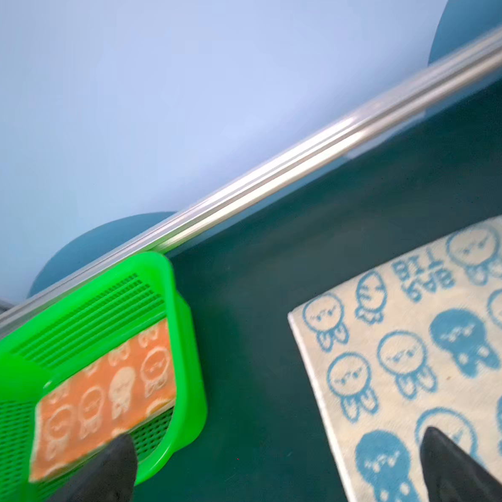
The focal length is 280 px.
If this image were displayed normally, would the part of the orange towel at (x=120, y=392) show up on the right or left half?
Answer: left
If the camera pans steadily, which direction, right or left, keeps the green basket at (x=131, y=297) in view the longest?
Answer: left
